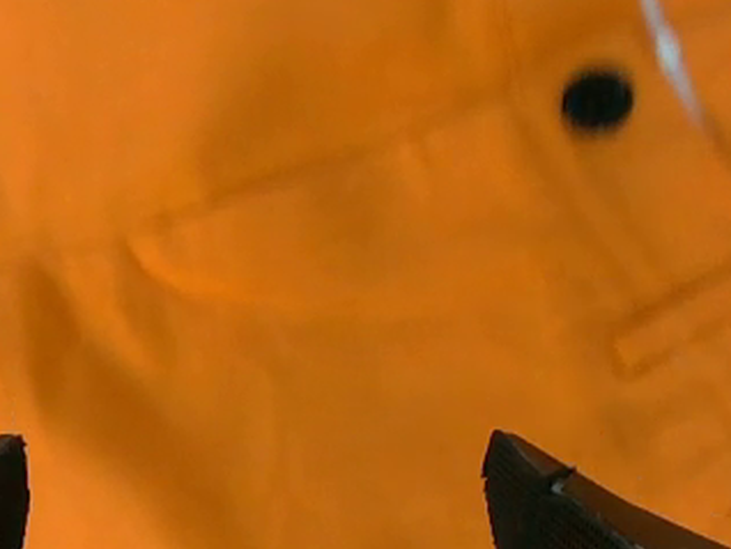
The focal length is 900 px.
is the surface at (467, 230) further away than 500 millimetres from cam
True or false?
false
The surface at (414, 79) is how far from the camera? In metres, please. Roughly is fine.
0.30 metres
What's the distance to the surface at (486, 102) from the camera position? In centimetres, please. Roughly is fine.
29 centimetres
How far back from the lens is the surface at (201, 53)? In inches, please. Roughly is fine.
12 inches
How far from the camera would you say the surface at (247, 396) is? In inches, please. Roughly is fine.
12 inches
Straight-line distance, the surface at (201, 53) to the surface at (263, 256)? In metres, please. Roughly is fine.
0.07 metres
